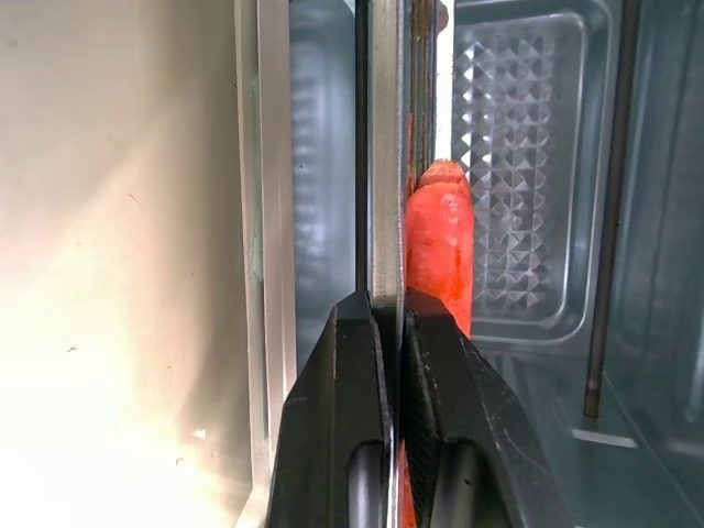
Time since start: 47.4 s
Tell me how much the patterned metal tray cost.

Can't tell from the photo.

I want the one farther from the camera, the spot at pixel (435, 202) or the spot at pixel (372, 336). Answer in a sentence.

The spot at pixel (435, 202) is the more distant one.

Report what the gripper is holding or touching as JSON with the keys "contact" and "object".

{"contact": true, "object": "long thin metal piece"}

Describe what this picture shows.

Black gripper fingers close around a long, thin metal piece, with a reddish-orange, sausage-like item behind it, a grey tray with a raised diamond pattern, and a pale, shiny surface on the left.

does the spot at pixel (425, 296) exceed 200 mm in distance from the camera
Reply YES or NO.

NO

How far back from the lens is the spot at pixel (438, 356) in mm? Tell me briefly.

Roughly 67 mm.

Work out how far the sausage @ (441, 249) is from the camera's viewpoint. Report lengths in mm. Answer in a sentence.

The depth is 99 mm.

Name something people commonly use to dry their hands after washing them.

A towel

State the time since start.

47.4 s

